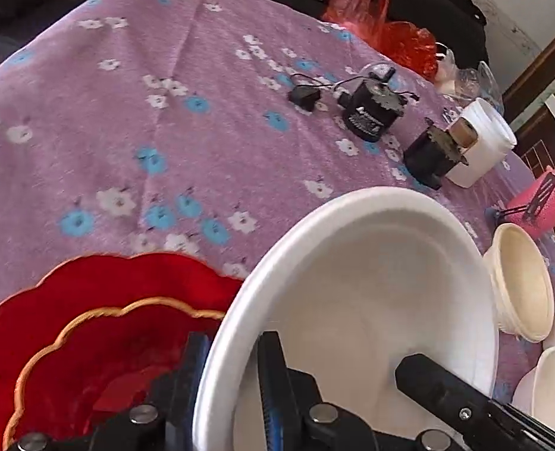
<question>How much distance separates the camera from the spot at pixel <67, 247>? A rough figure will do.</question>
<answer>Roughly 21 centimeters.</answer>
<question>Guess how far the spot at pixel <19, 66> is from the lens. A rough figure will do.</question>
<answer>The spot at pixel <19, 66> sits about 25 centimeters away.</answer>
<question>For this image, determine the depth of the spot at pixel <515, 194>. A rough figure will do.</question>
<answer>58 centimeters or so.</answer>
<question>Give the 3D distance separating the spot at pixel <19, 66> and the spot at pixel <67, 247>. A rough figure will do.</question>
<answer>About 20 centimeters.</answer>
